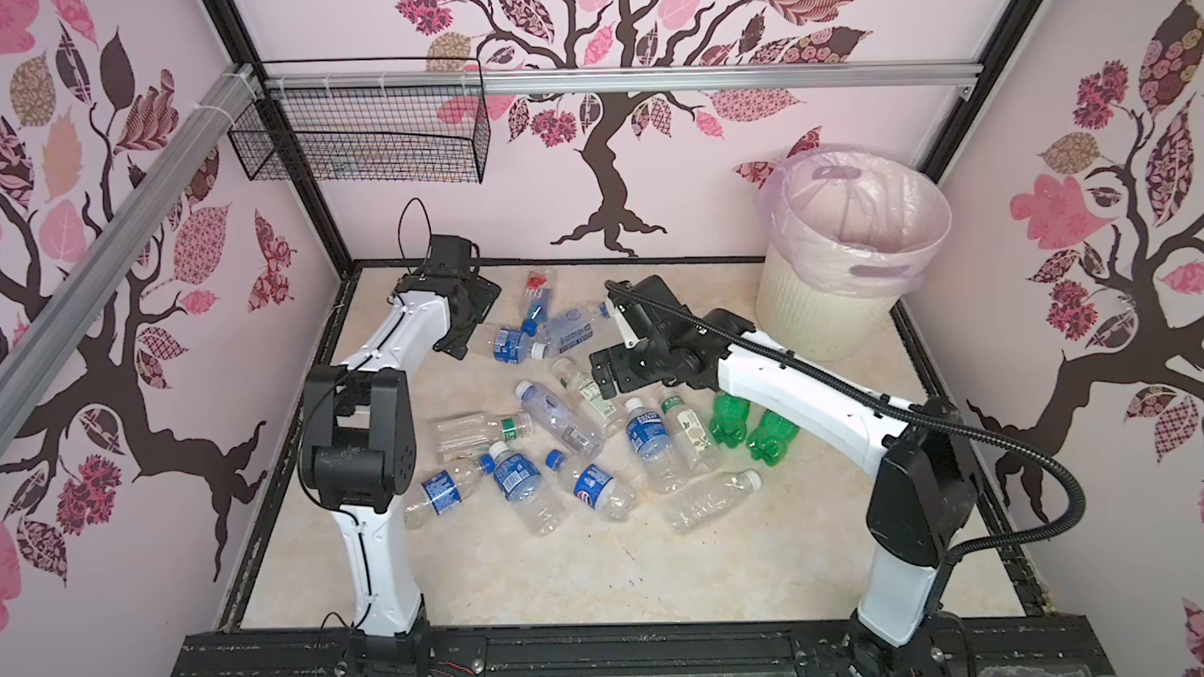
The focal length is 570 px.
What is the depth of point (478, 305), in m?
0.912
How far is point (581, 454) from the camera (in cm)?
91.0
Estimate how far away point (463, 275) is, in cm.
81.9
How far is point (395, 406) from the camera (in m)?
0.535
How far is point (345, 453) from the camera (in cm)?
53.9
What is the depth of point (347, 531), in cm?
57.0
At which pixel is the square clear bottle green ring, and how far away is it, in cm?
(464, 435), 95.1 cm
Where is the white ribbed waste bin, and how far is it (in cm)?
(806, 317), 99.3 cm
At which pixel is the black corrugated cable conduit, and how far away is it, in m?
(741, 347), 0.587 m
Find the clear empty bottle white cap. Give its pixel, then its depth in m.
(684, 510), 0.881 m
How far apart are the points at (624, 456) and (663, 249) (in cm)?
51.0
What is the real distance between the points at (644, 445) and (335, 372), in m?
0.518
